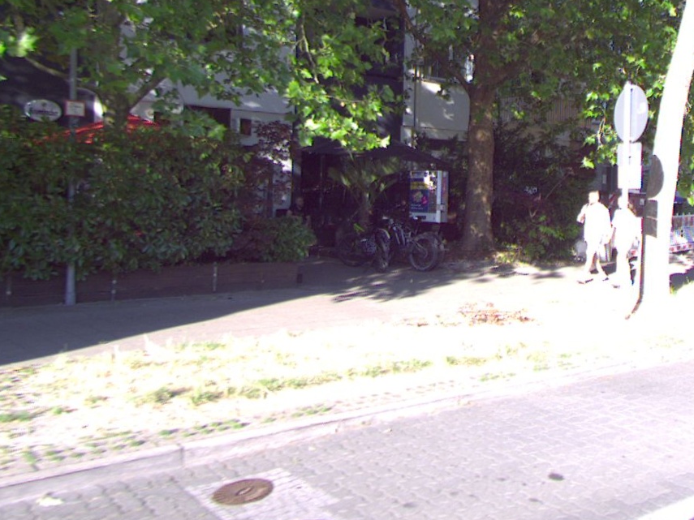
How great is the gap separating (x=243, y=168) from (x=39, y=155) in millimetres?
2815

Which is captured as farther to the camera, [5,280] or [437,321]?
[5,280]

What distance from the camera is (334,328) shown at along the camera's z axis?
8459 mm

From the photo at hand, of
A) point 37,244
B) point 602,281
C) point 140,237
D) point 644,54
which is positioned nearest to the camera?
point 37,244

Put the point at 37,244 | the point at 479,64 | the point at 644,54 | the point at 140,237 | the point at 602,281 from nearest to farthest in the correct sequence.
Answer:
the point at 37,244 < the point at 140,237 < the point at 644,54 < the point at 602,281 < the point at 479,64

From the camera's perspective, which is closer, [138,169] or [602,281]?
[138,169]

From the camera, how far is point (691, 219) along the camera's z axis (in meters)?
20.8

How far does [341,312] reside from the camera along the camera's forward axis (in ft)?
33.6

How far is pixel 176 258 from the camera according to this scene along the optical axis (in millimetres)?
11527

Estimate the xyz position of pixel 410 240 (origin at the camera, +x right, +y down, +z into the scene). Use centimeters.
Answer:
(127, -37, 1599)

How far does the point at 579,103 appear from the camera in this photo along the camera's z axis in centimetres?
1570

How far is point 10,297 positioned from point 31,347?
2.89 meters

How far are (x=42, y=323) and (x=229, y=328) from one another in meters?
2.11

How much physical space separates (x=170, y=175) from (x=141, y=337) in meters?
3.15

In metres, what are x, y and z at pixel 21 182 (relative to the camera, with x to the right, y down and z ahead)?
(-3.91, -0.91, 10.07)

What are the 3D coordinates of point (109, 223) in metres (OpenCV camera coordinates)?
(-3.09, -0.48, 10.88)

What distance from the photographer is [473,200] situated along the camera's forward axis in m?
17.7

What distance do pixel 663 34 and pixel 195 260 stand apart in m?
8.14

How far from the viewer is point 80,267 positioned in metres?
10.9

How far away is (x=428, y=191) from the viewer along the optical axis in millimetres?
16436

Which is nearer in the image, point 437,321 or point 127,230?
point 437,321

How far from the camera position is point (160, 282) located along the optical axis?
458 inches

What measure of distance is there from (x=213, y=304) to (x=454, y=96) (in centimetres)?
1472
